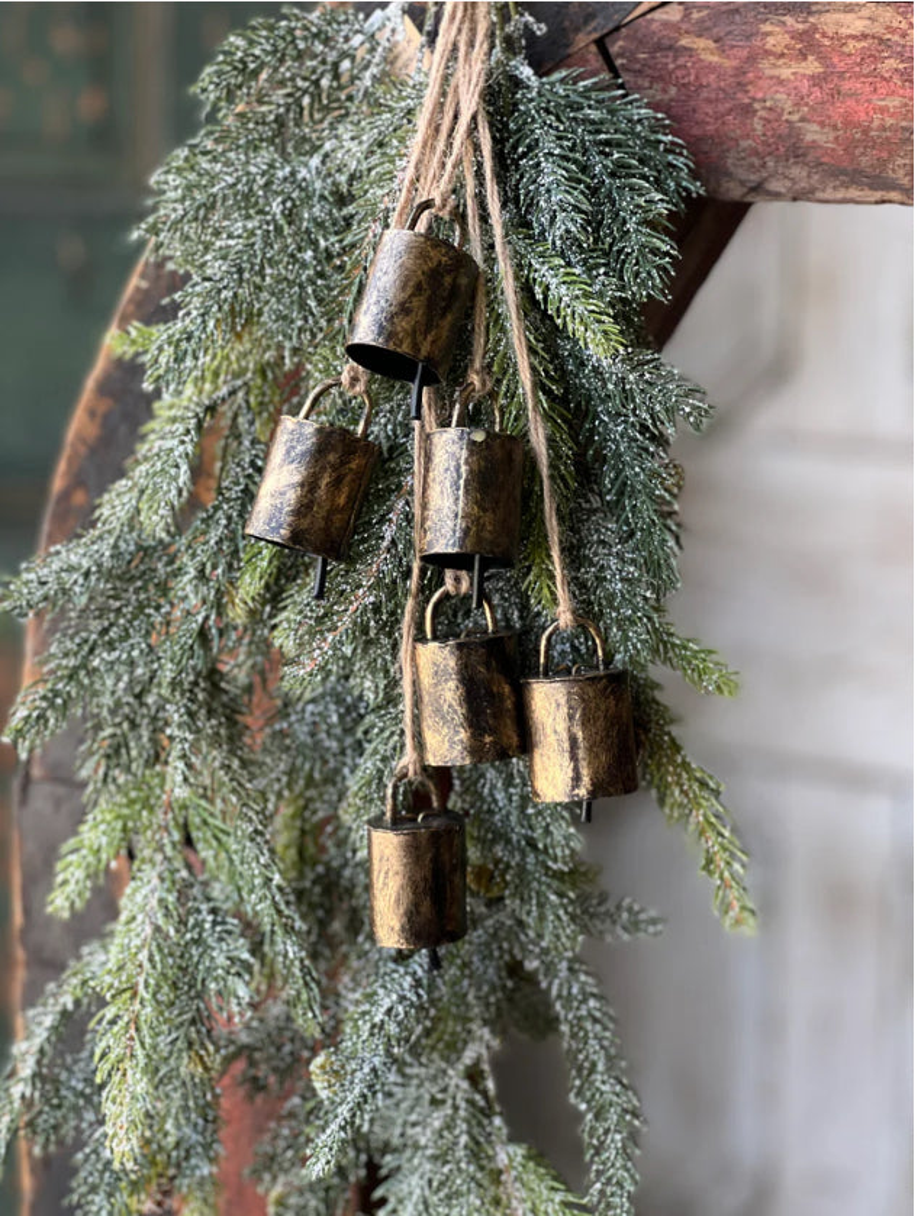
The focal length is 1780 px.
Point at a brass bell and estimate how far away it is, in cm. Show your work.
Position in the image: (412, 306)
Edges: (412, 416), (432, 199)
Apparent size = sqrt((432 - 412)**2 + (416 - 199)**2) = 218 px
Physical size ~ 8.5 cm
Distance = focal length * physical size / apparent size = 1780 * 8.5 / 218 = 69.4 cm
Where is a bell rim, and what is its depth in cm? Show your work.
Position in the image: (402, 355)
Edges: (345, 348), (443, 379)
Apparent size = sqrt((443 - 345)**2 + (379 - 348)**2) = 103 px
Physical size ~ 4.1 cm
Distance = focal length * physical size / apparent size = 1780 * 4.1 / 103 = 70.9 cm
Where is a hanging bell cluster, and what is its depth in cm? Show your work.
Position in the image: (444, 541)
Edges: (386, 234), (461, 935)
Apparent size = sqrt((461 - 386)**2 + (935 - 234)**2) = 705 px
Physical size ~ 28.1 cm
Distance = focal length * physical size / apparent size = 1780 * 28.1 / 705 = 70.9 cm
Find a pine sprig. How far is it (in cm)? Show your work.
Position in the image: (695, 806)
Edges: (640, 681), (750, 928)
Apparent size = sqrt((750 - 640)**2 + (928 - 681)**2) = 270 px
Physical size ~ 11.9 cm
Distance = focal length * physical size / apparent size = 1780 * 11.9 / 270 = 78.5 cm
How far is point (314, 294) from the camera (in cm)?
78.1
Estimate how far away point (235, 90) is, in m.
0.801
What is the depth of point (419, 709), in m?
0.724
